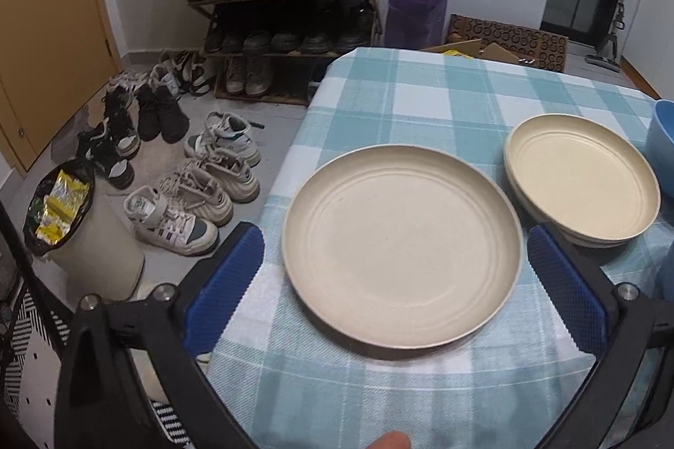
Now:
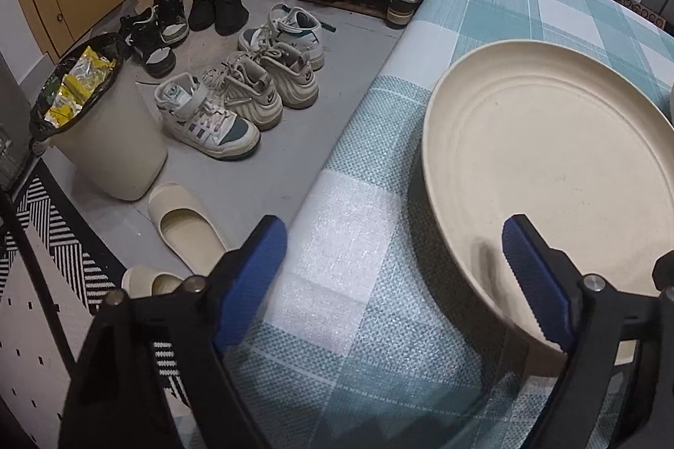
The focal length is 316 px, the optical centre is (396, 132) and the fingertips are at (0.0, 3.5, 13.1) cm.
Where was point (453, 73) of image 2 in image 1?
[302, 190]
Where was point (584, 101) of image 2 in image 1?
[413, 179]
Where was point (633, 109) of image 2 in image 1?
[456, 174]
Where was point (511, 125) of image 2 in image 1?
[349, 211]
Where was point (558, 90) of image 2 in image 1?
[391, 175]
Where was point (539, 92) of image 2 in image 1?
[375, 181]
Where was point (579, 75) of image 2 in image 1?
[409, 159]
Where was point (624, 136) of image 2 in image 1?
[446, 198]
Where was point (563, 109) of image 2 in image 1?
[393, 189]
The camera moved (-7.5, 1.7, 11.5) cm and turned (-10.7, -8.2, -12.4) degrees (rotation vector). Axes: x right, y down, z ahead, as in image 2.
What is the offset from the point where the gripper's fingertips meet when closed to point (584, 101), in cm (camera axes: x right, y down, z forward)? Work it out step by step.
Match in image 1: (413, 179)
Lens distortion: too large to triangulate
Depth by eye ≈ 19.1 cm
Right of the camera ≈ 13.1 cm
Down from the camera ≈ -2.1 cm
From the fingertips = (right, down, depth) - fingertips = (13.1, -2.1, 19.1) - (0.0, 3.5, 13.1) = (13.1, -5.6, 6.0) cm
Would closing now pinch that exact spot? no
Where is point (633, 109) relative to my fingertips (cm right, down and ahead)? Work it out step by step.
Match in image 1: (456, 174)
Lens distortion: too large to triangulate
Depth by eye ≈ 18.2 cm
Right of the camera ≈ 17.2 cm
Down from the camera ≈ -1.7 cm
From the fingertips = (right, down, depth) - fingertips = (17.2, -1.7, 18.2) - (0.0, 3.5, 13.1) = (17.2, -5.2, 5.1) cm
Would closing now pinch that exact spot? no
